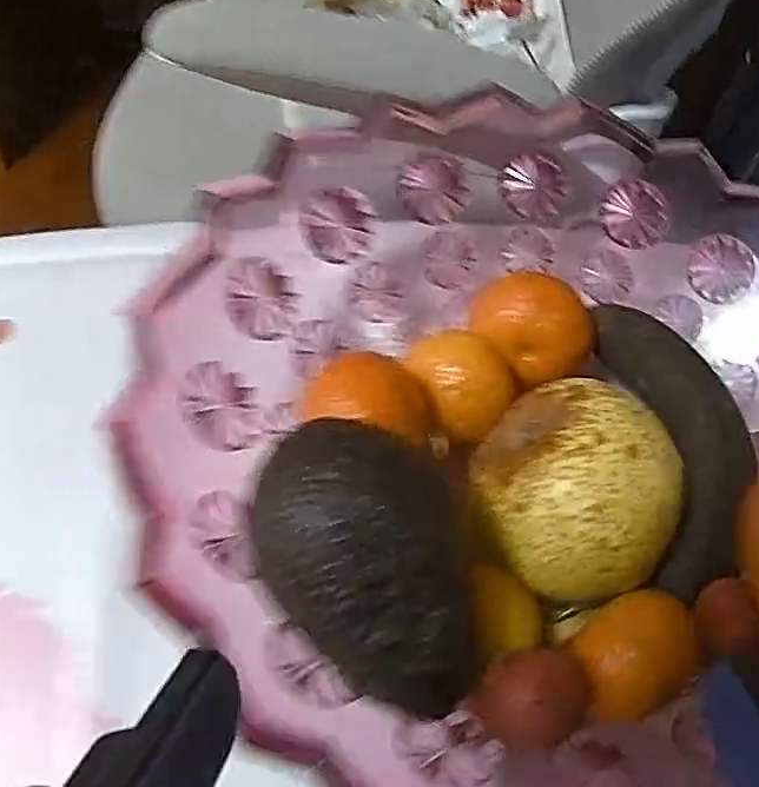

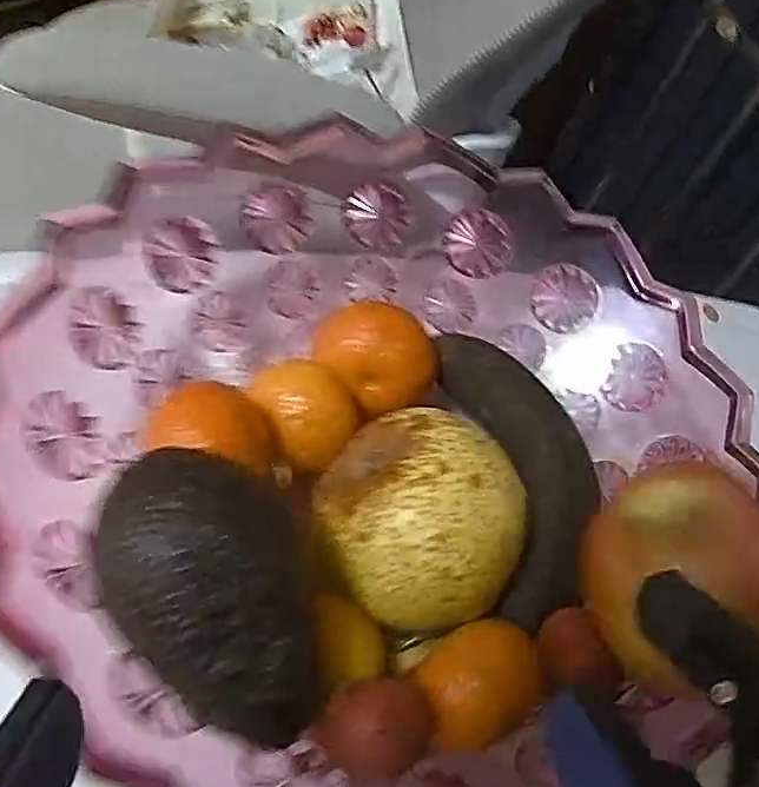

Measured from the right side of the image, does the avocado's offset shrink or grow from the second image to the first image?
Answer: shrink
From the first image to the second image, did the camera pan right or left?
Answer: right
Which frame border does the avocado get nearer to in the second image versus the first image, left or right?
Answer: left
